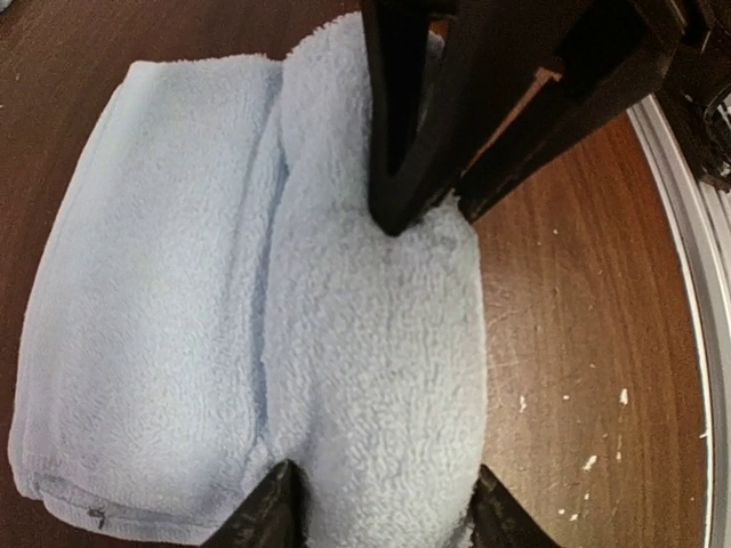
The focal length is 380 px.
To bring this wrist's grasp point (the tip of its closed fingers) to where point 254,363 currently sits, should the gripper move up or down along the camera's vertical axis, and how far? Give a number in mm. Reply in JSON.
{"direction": "up", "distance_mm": 31}

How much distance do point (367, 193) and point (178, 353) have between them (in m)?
0.072

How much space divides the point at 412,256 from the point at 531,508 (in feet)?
0.334

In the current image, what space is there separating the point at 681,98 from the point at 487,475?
1.032 ft

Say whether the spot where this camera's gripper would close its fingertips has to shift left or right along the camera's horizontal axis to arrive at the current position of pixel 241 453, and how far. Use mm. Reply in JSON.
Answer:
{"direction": "left", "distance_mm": 38}

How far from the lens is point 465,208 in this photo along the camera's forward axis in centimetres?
9.6

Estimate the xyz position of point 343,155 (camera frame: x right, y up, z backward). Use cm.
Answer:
(-0.8, 3.4, -9.7)

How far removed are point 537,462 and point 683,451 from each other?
0.092 meters

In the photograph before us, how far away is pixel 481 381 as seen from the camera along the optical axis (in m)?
0.083

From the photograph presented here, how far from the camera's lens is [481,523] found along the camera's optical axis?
7.2 centimetres

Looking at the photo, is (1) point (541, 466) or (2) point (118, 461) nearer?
(2) point (118, 461)

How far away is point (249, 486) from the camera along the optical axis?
9.2 cm

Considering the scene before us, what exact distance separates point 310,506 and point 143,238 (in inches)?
3.88

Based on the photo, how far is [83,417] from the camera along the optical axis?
0.294ft

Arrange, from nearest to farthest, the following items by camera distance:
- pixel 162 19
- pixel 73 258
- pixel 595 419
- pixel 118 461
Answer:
pixel 118 461, pixel 73 258, pixel 595 419, pixel 162 19

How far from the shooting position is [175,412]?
9.6cm

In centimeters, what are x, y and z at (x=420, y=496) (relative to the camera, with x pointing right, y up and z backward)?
(1.0, -4.5, -7.3)

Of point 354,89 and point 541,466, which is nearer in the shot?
point 354,89

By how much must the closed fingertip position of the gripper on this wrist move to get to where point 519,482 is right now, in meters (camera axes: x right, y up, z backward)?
(0.049, -0.016, -0.023)

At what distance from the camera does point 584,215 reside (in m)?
0.161

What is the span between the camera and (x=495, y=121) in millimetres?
68

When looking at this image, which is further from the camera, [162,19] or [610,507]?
[162,19]

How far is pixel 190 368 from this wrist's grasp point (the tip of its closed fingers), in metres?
0.063

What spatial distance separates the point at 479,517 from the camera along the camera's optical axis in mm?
74

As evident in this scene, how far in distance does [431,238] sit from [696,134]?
275 mm

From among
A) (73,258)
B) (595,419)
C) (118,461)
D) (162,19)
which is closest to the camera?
(118,461)

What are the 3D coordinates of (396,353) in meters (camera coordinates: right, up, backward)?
(0.005, -0.014, -0.081)
